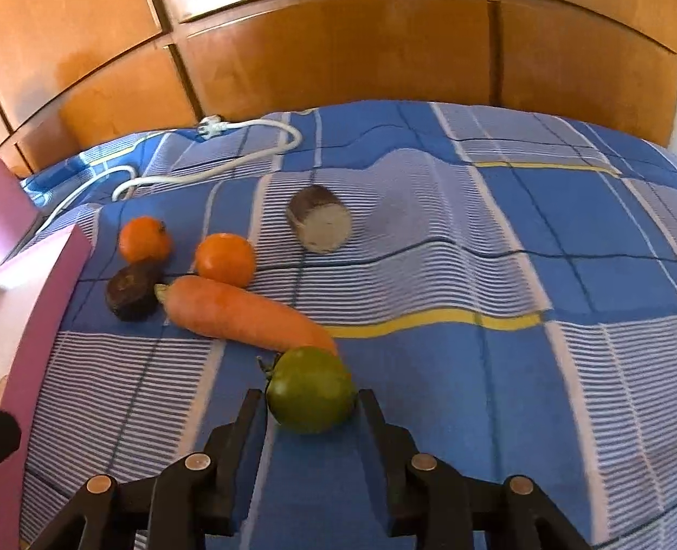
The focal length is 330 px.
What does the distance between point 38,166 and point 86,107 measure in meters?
0.183

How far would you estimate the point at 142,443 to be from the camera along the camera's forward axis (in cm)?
12.0

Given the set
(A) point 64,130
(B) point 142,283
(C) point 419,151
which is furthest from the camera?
(A) point 64,130

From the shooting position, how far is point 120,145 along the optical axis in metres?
0.384

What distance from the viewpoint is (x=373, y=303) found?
0.533 ft

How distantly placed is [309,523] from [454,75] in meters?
0.444

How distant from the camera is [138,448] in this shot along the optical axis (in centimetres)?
11.8

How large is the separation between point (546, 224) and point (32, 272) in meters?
0.451

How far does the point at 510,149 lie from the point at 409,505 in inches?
11.61

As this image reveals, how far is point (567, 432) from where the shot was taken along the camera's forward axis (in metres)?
0.100

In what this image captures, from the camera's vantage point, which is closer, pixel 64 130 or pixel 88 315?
pixel 88 315

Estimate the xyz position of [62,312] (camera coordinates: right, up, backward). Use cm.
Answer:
(-20.7, -2.2, -18.6)

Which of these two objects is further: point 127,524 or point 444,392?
point 444,392

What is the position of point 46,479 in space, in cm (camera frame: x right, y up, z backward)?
(-15.6, -10.6, -10.0)

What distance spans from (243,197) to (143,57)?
0.304 metres

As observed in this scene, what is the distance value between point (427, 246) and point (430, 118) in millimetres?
200

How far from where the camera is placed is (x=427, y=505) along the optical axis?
0.060m

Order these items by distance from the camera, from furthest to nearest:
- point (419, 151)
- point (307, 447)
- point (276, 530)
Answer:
1. point (419, 151)
2. point (307, 447)
3. point (276, 530)

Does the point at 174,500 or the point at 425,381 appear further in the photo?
the point at 425,381

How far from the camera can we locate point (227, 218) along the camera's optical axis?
22.8 centimetres

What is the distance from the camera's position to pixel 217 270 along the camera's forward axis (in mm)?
170

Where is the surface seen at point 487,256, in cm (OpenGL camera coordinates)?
(8.3, 1.2, -17.3)

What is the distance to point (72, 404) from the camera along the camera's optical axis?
0.134 metres
